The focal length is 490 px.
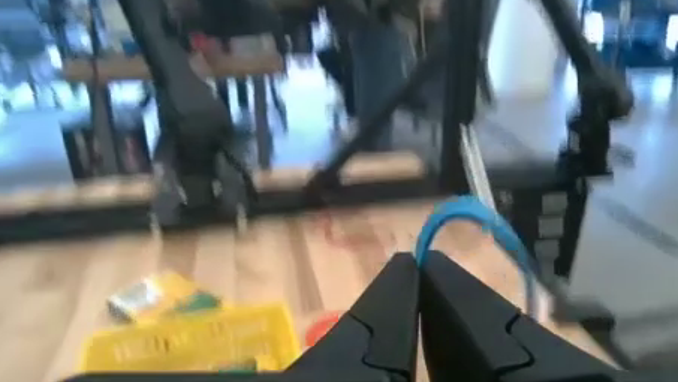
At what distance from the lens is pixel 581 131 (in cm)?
74.2

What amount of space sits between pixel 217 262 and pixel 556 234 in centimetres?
53.1

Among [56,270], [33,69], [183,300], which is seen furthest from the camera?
[33,69]

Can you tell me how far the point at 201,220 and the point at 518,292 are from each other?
0.41m

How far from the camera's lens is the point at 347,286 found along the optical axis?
1.723 feet

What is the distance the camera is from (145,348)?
15.50 inches

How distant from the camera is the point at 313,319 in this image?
18.80 inches

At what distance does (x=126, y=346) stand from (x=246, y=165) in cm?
35.2

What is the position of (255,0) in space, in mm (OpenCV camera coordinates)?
(-55, -127, 327)

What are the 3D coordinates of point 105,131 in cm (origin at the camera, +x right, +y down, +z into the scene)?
(-89.8, -23.2, 194.2)

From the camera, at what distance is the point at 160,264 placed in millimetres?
580

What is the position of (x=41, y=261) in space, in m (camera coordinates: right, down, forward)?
(-0.348, 0.082, 0.593)

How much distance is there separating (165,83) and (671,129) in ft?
13.92

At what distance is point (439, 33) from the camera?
62.7 centimetres

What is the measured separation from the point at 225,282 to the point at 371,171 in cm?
32.1

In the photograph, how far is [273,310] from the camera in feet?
1.35

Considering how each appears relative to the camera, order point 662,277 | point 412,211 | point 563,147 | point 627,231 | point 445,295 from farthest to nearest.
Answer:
1. point 627,231
2. point 662,277
3. point 563,147
4. point 412,211
5. point 445,295

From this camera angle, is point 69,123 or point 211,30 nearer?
point 211,30

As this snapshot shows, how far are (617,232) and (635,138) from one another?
1649 millimetres

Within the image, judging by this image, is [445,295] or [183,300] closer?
[445,295]

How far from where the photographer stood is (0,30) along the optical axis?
379.0 centimetres

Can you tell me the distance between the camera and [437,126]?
2.236ft
